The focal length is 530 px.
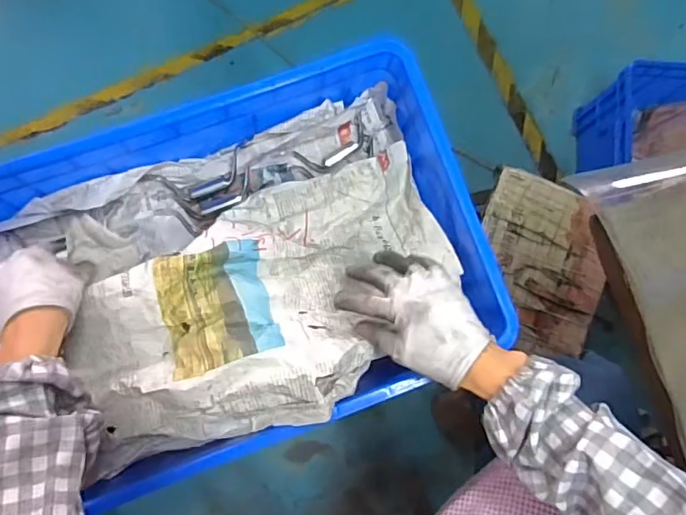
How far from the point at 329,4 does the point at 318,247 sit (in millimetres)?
937

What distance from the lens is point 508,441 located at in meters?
0.416

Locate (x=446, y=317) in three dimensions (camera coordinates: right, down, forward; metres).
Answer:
(0.091, 0.053, 0.468)

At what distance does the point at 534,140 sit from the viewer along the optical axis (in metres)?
1.322

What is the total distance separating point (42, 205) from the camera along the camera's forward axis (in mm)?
562

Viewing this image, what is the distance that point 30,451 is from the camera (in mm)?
359

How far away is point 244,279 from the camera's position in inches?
21.19

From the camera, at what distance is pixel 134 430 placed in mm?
501

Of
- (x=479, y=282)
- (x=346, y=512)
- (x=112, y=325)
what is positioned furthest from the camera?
(x=346, y=512)

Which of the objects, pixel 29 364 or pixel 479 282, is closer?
pixel 29 364

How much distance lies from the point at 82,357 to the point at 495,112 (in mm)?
1110

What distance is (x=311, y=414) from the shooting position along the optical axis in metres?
0.491

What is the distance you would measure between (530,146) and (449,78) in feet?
0.856

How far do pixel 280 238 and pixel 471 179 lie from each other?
851 millimetres

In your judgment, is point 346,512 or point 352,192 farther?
point 346,512

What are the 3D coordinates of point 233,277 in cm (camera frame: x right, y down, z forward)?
(-11.3, 2.1, 53.4)

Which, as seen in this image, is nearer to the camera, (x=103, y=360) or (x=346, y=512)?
(x=103, y=360)

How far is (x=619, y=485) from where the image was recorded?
36.5 centimetres

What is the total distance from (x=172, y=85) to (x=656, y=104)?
1.144 meters

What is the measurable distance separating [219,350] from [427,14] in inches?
44.00

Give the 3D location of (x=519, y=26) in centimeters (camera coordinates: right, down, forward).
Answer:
(45.1, -59.0, 140.3)

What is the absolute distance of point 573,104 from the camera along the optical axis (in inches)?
54.30

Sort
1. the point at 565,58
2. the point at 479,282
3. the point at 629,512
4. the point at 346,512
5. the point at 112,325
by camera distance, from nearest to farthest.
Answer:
1. the point at 629,512
2. the point at 112,325
3. the point at 479,282
4. the point at 346,512
5. the point at 565,58
